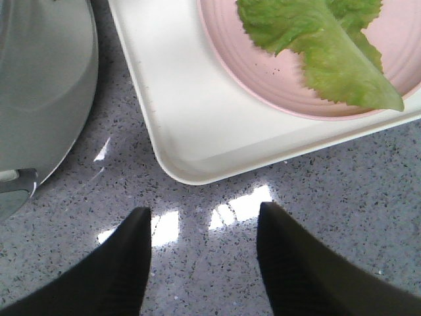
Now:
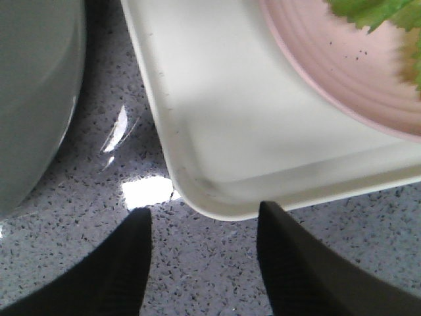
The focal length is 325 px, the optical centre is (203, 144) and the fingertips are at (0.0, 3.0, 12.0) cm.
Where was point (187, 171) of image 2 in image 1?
[167, 154]
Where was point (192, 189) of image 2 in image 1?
[171, 166]
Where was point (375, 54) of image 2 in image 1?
[284, 71]
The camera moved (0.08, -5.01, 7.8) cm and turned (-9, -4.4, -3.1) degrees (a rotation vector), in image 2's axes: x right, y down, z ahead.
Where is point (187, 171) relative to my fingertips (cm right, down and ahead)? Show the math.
Same point in image 1: (167, 154)
Lens distortion: small
Without the rotation = (167, 154) rotated by (9, 4.4, 3.1) degrees = (193, 102)
Disparity in y = 102 − 171 = -69 px
Pixels from centre = 102 − 144 = -42 px
Depth = (focal length × move down − pixels from centre × move ahead) ÷ disparity = (325 × (-5.01) − (-42) × 7.8) ÷ (-69) = (-1628.25 − (-327.6)) ÷ (-69) = -1300.65 ÷ (-69) = 18.9 cm
Right of the camera = (x − centre x) × depth ÷ focal length = (187 − 203) × 18.9 ÷ 325 = -0.9 cm
Down from the camera = (y − centre y) × depth ÷ focal length = (171 − 144) × 18.9 ÷ 325 = 1.6 cm
From the fingertips = (right, down, depth) − fingertips = (-0.9, 1.6, 18.9) − (0.0, 3.0, 12.0) = (-0.9, -1.4, 6.9) cm
Would closing now pinch that exact spot? no
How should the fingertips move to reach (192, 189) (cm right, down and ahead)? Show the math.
Same point in image 1: (171, 166)
Lens distortion: small
Without the rotation = (171, 166) rotated by (9, 4.4, 3.1) degrees = (196, 114)
Disparity in y = 114 − 189 = -75 px
Pixels from centre = 114 − 144 = -30 px
Depth = (focal length × move down − pixels from centre × move ahead) ÷ disparity = (325 × (-5.01) − (-30) × 7.8) ÷ (-75) = (-1628.25 − (-234)) ÷ (-75) = -1394.25 ÷ (-75) = 18.6 cm
Right of the camera = (x − centre x) × depth ÷ focal length = (192 − 203) × 18.6 ÷ 325 = -0.6 cm
Down from the camera = (y − centre y) × depth ÷ focal length = (189 − 144) × 18.6 ÷ 325 = 2.6 cm
From the fingertips = (right, down, depth) − fingertips = (-0.6, 2.6, 18.6) − (0.0, 3.0, 12.0) = (-0.6, -0.4, 6.6) cm
Would closing now pinch that exact spot? no
